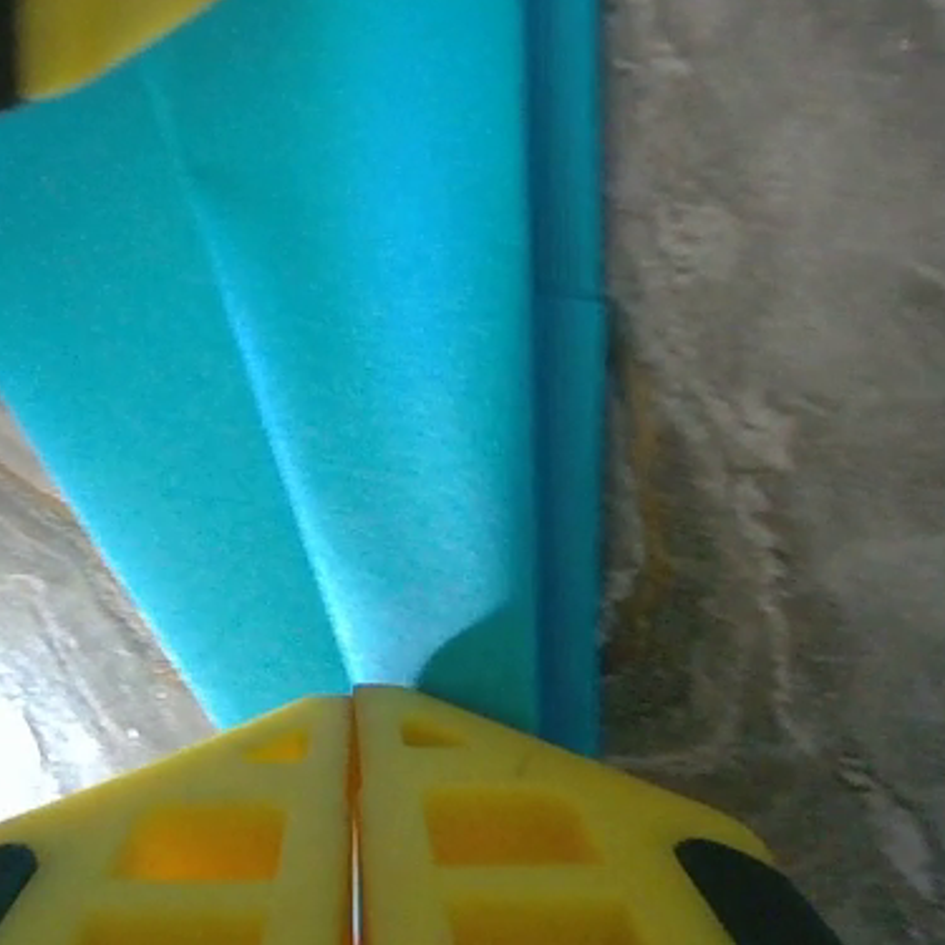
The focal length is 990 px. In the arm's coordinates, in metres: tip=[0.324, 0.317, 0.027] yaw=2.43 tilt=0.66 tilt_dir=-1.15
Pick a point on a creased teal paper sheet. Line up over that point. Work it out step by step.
Creased teal paper sheet: at (273, 278)
Going straight down, the gripper lands at: (408, 698)
Offset right in the image ≈ -0.013 m
Offset up in the image ≈ 0.043 m
Image right, in the arm's axes = (cos(yaw), sin(yaw)) = (cos(2.43), sin(2.43)) = (-0.757, 0.653)
Image up, in the arm's axes = (-sin(yaw), cos(yaw)) = (-0.653, -0.757)
Move = offset right × image right + offset up × image up = -0.013 × (-0.757, 0.653) + 0.043 × (-0.653, -0.757) = (-0.018, -0.041) m
New position = tip + move = (0.324, 0.317) + (-0.018, -0.041) = (0.306, 0.276) m
Distance to move = √((-0.018)² + (-0.041)²) = 0.045 m
Lined up before moving (within 0.02 m)? 0.045 ≥ 0.02, so no
